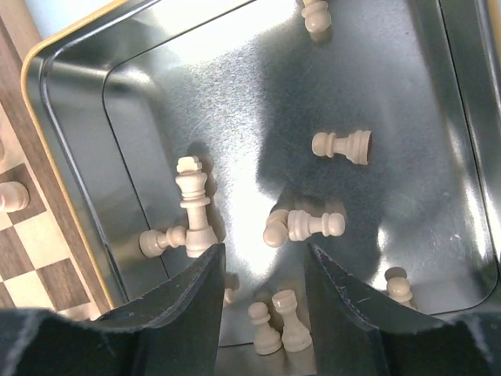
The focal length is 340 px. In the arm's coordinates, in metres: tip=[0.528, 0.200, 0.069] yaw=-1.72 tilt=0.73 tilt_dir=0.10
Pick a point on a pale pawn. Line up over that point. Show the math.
Pale pawn: pixel (267, 342)
Where the gripper would land: (275, 236)
Offset right in the image ≈ -0.005 m
Offset up in the image ≈ -0.065 m
Image right, in the arm's axes = (cos(yaw), sin(yaw)) = (cos(-1.72), sin(-1.72)) = (-0.149, -0.989)
Image up, in the arm's axes = (-sin(yaw), cos(yaw)) = (0.989, -0.149)
Move = offset right · image right + offset up · image up = -0.005 · (-0.149, -0.989) + (-0.065) · (0.989, -0.149) = (-0.064, 0.015) m
Goal = tip + move = (0.528, 0.200) + (-0.064, 0.015) = (0.464, 0.215) m
Distance to move = √((-0.064)² + 0.015²) = 0.066 m
Lined up before the move (within 0.02 m)? 0.066 ≥ 0.02, so no
